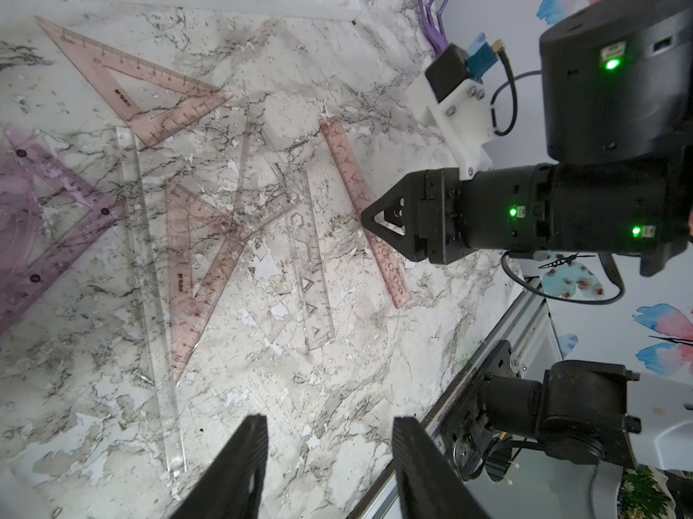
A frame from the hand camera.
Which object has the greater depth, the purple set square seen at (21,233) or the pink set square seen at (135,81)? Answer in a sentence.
The pink set square is farther.
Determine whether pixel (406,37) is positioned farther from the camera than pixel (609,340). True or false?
False
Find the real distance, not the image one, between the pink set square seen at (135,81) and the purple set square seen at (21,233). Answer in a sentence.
It comes to 4.7 inches.
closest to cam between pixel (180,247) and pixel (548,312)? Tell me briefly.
Pixel (180,247), it seems.
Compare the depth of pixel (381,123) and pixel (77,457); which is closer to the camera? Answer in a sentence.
The closer one is pixel (77,457).
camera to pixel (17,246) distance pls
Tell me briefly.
Estimated at 5.9 inches.
